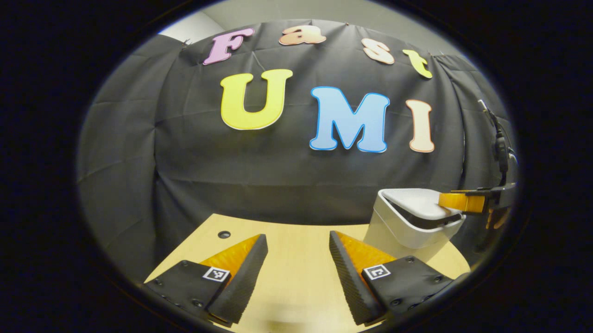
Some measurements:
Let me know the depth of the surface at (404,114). Approx. 57.2cm
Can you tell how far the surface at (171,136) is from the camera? Approx. 58.5cm
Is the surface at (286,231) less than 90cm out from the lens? Yes
